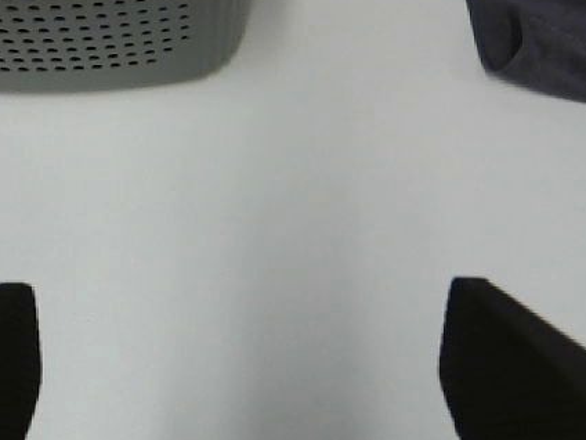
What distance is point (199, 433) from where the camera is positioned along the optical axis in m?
0.359

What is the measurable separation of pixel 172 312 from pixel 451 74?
0.230 metres

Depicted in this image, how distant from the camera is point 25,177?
0.391m

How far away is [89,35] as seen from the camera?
0.342 metres

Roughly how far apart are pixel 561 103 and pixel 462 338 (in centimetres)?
36.8

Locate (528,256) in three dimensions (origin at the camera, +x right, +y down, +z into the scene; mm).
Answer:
(134, 20, 409)

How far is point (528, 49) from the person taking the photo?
43.3cm

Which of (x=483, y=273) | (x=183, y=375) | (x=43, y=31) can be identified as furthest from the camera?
(x=483, y=273)

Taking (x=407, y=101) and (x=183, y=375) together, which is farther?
(x=407, y=101)

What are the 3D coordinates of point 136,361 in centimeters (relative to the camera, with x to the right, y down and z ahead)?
(-8.3, 7.5, 36.6)

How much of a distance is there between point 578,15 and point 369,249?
0.221 m

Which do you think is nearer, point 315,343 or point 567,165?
point 315,343

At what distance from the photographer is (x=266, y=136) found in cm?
41.5

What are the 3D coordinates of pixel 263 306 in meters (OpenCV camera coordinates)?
(-0.017, 0.047, 0.383)

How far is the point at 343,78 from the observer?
433mm

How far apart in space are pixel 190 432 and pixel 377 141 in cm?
19.8

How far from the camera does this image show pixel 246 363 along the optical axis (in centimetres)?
37.3

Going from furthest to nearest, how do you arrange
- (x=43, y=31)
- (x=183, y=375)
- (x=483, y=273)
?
(x=483, y=273)
(x=183, y=375)
(x=43, y=31)

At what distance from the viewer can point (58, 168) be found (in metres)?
0.395

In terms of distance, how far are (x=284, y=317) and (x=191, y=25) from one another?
0.166 metres

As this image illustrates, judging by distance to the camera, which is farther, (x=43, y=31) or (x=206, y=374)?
(x=206, y=374)

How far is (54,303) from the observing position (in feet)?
1.216

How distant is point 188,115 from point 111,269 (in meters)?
0.104
